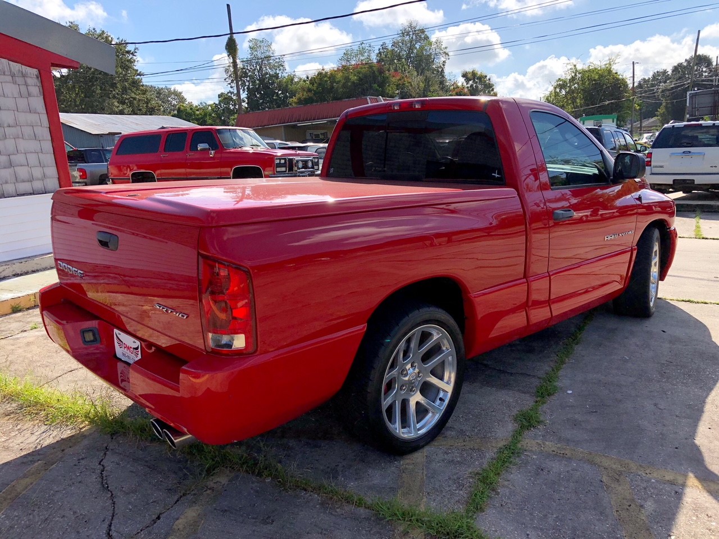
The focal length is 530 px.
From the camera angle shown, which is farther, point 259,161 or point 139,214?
point 259,161

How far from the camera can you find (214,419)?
82.0 inches

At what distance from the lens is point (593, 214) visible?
12.5 ft

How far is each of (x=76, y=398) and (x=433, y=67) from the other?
7936 cm

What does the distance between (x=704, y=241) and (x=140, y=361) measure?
915cm

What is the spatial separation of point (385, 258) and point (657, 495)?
1.74m

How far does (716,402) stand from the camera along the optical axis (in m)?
3.44

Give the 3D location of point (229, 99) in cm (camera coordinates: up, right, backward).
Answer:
(2376, -1813, -7425)

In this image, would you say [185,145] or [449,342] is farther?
[185,145]

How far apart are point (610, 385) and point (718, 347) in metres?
1.32

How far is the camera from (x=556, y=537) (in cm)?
230

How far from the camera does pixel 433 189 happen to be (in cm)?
307

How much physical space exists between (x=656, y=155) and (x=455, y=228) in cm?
1224

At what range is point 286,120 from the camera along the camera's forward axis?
44219 millimetres

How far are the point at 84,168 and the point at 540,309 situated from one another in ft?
58.9

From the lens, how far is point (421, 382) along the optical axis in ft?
9.70

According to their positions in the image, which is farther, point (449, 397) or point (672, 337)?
point (672, 337)

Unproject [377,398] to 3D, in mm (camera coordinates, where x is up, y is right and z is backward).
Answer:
(-636, 87, -2615)

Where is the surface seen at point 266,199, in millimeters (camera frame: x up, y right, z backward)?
(314, -413, -2369)

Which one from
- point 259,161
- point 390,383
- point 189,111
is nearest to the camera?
point 390,383

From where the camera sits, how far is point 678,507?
2477mm

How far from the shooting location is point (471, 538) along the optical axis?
227cm

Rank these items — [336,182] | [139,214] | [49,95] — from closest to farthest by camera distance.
[139,214], [336,182], [49,95]
